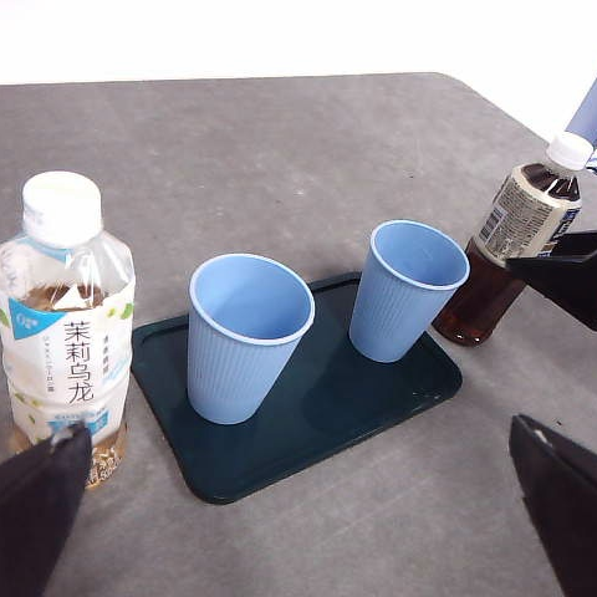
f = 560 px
Q: Which border of the frame, left or right, lies furthest from the white cap seen at (62, 217)?
A: Right
Q: To keep clear of the white cap seen at (62, 217), which way should the gripper head, left or right, from the camera's view?
A: Right
